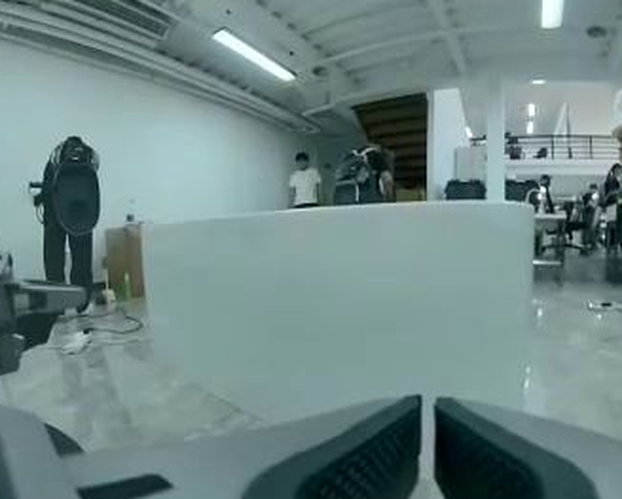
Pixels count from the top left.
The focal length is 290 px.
Find out if the spot at (435, 308) is farther than 20cm from the camera
Answer yes or no. -> Yes
Find out if the spot at (220, 258) is farther than 200cm from the camera
Answer yes or no. -> No
Find out if the spot at (277, 253) is farther than 140cm from the camera
Answer yes or no. -> No
Find out if the spot at (219, 353) is farther than 63cm from the camera
Answer yes or no. -> Yes
Find out if the spot at (296, 245) is farther than 40cm from the camera
Answer yes or no. -> Yes
Find out if the spot at (272, 321) is farther than 200cm from the camera
Answer yes or no. -> No
